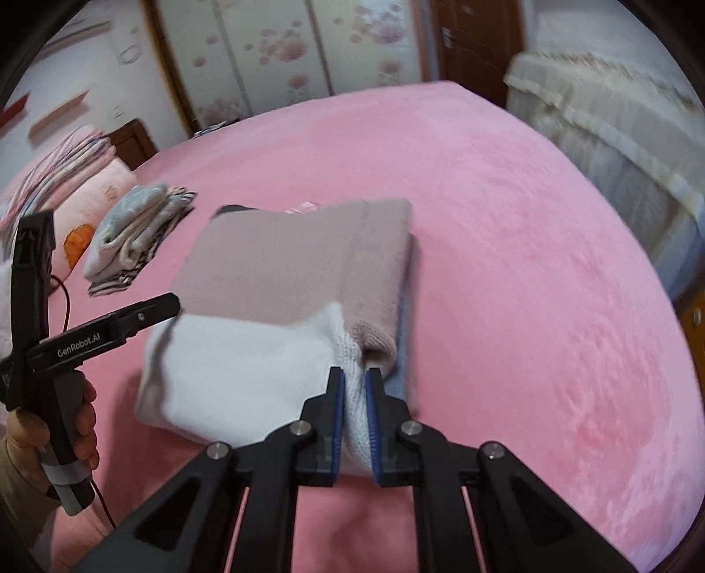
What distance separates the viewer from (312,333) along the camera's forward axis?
5.42 inches

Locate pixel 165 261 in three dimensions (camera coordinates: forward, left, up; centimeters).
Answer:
(36.4, 31.2, 7.2)

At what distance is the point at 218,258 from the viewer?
207mm

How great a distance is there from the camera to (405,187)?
332mm

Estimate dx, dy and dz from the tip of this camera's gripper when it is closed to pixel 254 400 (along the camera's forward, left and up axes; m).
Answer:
(-0.003, 0.052, -0.013)

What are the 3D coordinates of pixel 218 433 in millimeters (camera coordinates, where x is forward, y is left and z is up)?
(124, 75, -71)

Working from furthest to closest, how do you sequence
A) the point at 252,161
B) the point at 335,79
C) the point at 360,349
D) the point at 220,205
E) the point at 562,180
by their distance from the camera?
the point at 335,79 > the point at 252,161 > the point at 220,205 > the point at 562,180 > the point at 360,349

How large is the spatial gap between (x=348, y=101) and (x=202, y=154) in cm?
66.9

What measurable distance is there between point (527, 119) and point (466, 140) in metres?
1.241

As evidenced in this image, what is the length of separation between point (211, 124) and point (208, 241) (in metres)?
2.526

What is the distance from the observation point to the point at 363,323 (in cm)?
13.0

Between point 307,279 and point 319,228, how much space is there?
56 millimetres

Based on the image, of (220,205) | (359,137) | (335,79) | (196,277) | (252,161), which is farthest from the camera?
(335,79)

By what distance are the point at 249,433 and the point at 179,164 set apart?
4.420ft

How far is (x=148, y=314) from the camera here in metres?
0.145

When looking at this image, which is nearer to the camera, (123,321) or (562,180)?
(123,321)

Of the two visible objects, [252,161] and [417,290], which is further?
[252,161]

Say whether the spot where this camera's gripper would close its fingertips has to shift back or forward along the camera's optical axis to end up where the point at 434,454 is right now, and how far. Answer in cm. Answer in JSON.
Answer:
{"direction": "back", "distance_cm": 6.7}

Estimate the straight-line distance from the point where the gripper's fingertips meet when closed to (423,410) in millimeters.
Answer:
69

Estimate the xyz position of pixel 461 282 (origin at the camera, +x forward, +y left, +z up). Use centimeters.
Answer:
(22.2, -9.4, 2.0)

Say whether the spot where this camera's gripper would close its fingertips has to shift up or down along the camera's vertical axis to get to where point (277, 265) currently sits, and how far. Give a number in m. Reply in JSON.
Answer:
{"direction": "up", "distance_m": 0.065}

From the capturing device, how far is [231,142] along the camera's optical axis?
2.844 feet

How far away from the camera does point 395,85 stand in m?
1.489

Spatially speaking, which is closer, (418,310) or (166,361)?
(166,361)

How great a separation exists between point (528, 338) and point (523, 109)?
1684mm

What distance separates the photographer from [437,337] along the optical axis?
0.197 m

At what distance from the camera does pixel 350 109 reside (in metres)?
0.755
